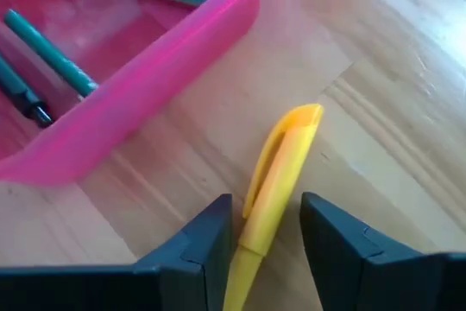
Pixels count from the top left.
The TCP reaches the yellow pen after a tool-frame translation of 0.1in right, 0.4in up and 0.1in back.
